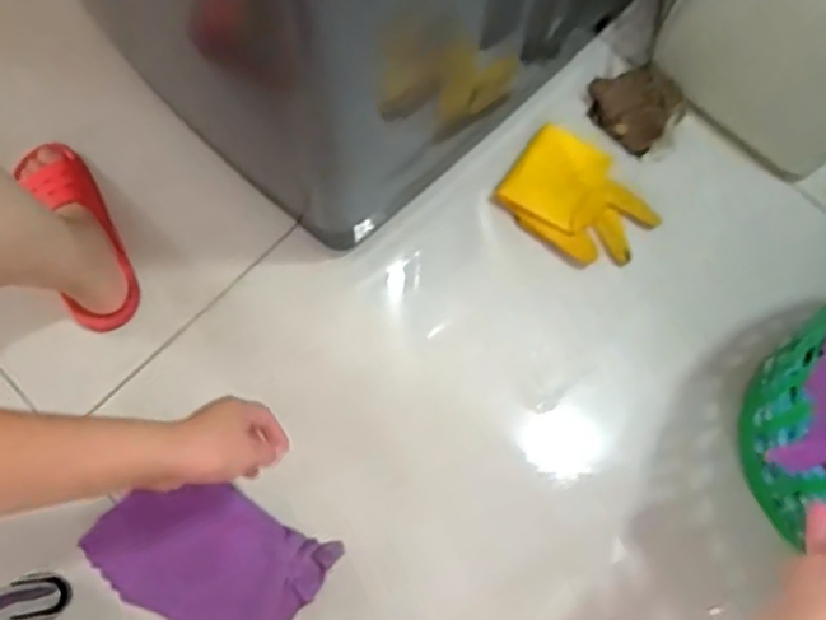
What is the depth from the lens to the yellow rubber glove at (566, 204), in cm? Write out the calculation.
Opposite edges: (509, 170), (630, 259)
Actual size across the line of sight ≈ 17.6 cm
Size in pixels = √((630 - 509)² + (259 - 170)²) = 150 px
Focal length ≈ 780 px
Depth = focal length · actual size / size in pixels = 780 · 17.6 / 150 = 91.5 cm
